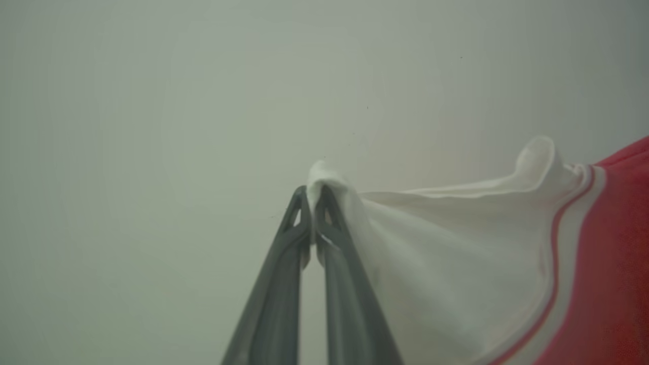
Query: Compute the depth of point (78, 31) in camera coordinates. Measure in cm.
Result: 39.7 centimeters
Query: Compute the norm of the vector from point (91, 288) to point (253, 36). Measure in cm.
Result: 46.8 centimeters
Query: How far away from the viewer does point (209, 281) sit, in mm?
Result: 362 millimeters
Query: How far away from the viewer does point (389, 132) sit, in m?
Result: 0.394 meters
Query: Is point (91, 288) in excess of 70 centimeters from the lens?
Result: No
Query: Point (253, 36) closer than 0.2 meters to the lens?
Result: No
